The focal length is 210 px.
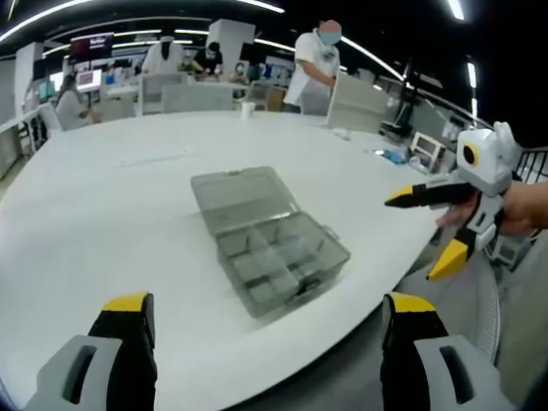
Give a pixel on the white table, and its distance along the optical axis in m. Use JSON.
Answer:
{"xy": [88, 224], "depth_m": 0.277}

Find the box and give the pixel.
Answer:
(270, 239)

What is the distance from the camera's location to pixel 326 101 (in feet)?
4.94

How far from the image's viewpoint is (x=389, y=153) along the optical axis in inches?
39.00

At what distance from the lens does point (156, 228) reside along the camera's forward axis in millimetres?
317

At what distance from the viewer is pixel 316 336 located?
22.6cm

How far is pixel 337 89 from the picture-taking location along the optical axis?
1057mm

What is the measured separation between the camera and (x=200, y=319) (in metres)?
0.22

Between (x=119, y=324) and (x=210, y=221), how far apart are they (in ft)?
0.78

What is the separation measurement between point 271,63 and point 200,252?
5507 millimetres

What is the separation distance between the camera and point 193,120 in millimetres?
887

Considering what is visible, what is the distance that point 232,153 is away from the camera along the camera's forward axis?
0.62 m

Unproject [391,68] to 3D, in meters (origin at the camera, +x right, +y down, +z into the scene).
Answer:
(2.882, -3.285, 3.706)

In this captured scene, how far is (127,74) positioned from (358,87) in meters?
5.20

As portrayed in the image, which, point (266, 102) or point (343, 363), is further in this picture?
point (266, 102)

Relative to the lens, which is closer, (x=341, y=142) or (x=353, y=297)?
(x=353, y=297)

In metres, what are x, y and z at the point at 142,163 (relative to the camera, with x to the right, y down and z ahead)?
(-0.359, -0.117, 0.489)

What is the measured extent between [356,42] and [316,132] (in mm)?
4324

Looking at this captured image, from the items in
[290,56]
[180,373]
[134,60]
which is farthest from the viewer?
[290,56]
